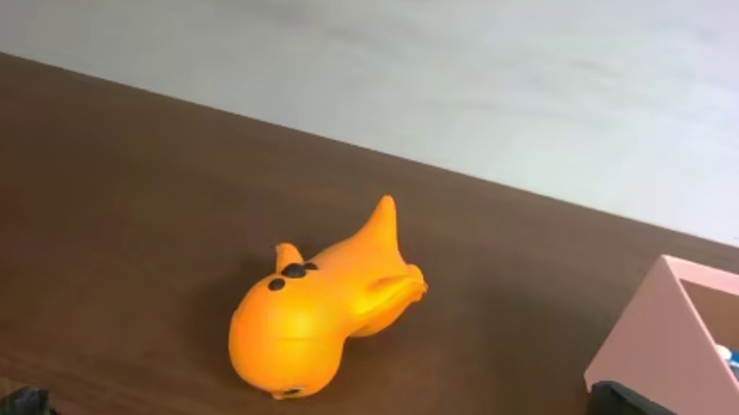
The spot at pixel (152, 227) nearer to the lens than the pale wall @ (461, 28)?
Yes
The spot at pixel (302, 200) nearer to the lens than the spot at pixel (367, 268)?
No
The spot at pixel (301, 190) nearer to the lens than the spot at pixel (645, 137)?
Yes
Guess how far the spot at pixel (630, 368) is from the lens. A rough figure will do.
33 cm
How far off is the spot at pixel (357, 309) from whoever took this picture? A rough figure will do.
31 cm
The pale wall @ (461, 28) and the spot at pixel (152, 227): distance? A rough figure will do.
36 cm
